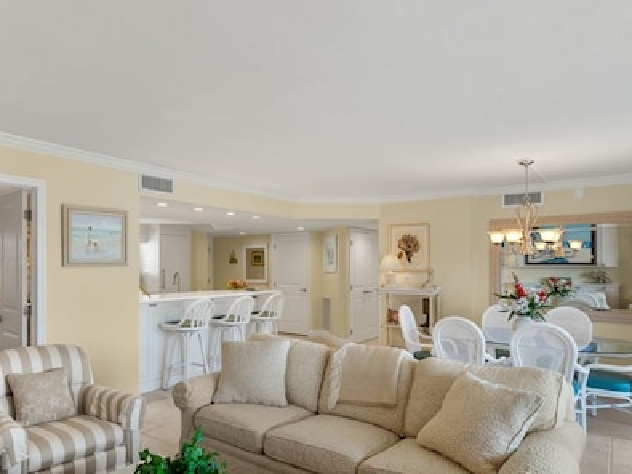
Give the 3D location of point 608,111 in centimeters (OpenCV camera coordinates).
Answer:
(179, -77, 333)

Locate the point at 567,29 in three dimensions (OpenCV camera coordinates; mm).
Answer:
(1014, -845, 2206)

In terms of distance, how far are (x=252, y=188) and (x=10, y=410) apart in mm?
3858

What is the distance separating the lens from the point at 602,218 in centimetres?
578

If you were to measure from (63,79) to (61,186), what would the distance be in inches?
65.3

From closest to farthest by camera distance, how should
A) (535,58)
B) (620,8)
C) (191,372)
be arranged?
(620,8) → (535,58) → (191,372)

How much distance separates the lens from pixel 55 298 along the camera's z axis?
374 centimetres

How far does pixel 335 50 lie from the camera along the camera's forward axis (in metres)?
2.29

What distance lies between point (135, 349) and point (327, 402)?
2.27 meters

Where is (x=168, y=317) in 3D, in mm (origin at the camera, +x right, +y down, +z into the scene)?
(-1724, 943, 5385)

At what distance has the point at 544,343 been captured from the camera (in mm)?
3846

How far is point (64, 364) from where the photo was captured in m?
3.05

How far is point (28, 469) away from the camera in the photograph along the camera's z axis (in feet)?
7.57

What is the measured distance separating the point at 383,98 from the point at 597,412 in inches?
154

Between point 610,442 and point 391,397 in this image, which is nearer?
point 391,397

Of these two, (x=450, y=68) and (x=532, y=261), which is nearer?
(x=450, y=68)

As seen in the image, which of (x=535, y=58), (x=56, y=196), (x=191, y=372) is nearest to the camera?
(x=535, y=58)

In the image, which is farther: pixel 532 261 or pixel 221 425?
pixel 532 261

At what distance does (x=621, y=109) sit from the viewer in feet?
10.8

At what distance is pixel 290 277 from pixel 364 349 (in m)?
6.31

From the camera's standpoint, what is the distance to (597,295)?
5.83 meters

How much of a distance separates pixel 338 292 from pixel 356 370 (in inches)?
229

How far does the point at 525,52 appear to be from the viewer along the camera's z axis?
240 centimetres
